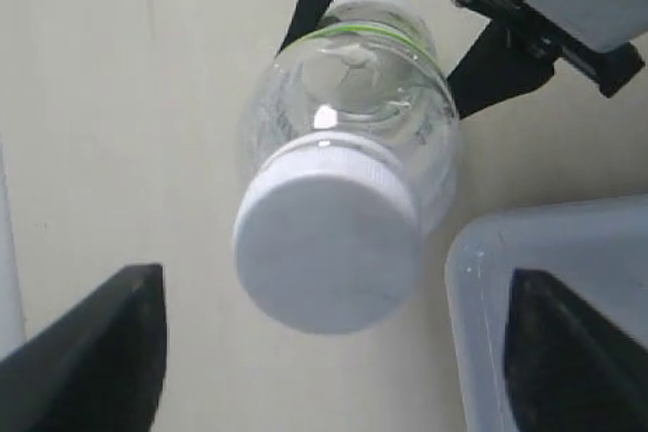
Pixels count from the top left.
Going 0.033 m along the direction the fingers point: short of the white bottle cap @ (327, 241) still? Return JSON.
Answer: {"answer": false}
